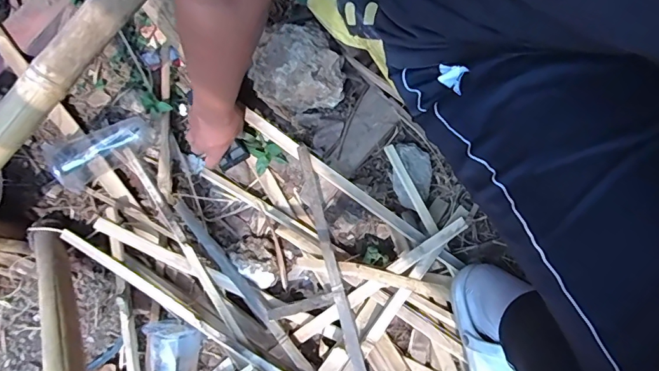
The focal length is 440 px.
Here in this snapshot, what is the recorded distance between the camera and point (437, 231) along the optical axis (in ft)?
2.330

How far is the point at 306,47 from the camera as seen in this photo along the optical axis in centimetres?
69.0

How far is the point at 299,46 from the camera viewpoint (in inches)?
27.07

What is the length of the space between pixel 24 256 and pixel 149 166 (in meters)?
0.241

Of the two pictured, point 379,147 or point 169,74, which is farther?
point 169,74

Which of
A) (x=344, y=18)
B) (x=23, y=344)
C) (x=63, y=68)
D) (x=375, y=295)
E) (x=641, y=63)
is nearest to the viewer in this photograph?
(x=641, y=63)

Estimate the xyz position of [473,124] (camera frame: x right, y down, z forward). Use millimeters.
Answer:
(118, -49, 349)

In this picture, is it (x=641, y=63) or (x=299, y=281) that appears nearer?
(x=641, y=63)

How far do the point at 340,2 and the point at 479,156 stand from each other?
31.7cm

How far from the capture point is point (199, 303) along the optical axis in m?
0.713

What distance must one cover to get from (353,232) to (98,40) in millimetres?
454

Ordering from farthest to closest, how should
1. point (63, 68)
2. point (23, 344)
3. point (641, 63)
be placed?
point (23, 344), point (63, 68), point (641, 63)

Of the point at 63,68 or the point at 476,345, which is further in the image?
the point at 476,345

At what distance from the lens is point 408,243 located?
0.725 m

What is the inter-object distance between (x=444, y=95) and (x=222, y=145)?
39.0cm

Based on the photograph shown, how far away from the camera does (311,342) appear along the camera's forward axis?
684 mm

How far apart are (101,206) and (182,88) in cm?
25.8

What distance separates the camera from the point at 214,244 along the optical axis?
0.740 meters

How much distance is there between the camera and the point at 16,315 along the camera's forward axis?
0.766 m

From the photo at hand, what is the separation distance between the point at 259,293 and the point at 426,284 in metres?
0.266

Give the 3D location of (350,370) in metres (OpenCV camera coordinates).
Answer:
(0.033, 0.284, 0.655)

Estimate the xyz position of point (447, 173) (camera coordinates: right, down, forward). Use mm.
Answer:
(212, -21, 762)

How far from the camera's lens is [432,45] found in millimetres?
375
